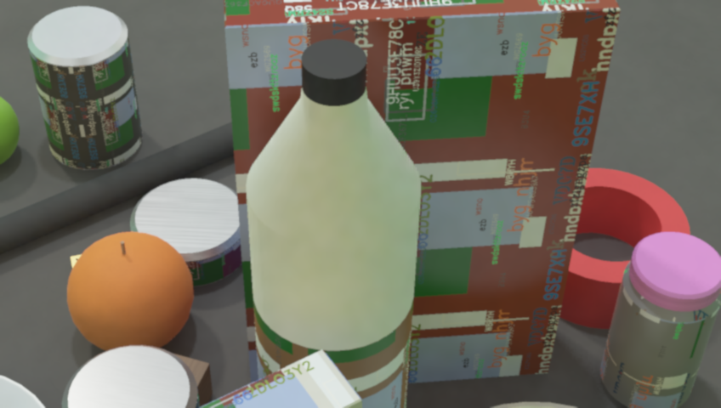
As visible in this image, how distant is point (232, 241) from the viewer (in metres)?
0.856

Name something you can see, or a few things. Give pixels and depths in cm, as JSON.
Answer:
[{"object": "can", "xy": [195, 225], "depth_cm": 86.4}]

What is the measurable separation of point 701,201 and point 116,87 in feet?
1.504

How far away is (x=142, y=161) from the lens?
927mm

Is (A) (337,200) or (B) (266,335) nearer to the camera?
(A) (337,200)

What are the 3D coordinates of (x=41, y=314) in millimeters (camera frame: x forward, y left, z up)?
(847, 224, -78)

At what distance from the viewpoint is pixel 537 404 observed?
2.471 feet

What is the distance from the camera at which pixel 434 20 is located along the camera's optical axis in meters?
0.605

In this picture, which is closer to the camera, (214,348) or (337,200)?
(337,200)

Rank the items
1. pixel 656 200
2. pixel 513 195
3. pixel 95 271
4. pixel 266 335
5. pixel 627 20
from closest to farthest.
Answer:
pixel 266 335
pixel 513 195
pixel 95 271
pixel 656 200
pixel 627 20

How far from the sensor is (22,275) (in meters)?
0.873

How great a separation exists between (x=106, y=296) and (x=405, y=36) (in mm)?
284

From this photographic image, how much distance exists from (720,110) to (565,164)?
393 millimetres

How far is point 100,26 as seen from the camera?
0.908 metres

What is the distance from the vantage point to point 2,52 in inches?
41.91

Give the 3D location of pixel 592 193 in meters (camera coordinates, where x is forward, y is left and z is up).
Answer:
(0.886, -0.170, 0.008)

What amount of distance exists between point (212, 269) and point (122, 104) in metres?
0.160

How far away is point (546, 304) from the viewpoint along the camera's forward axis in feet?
2.515
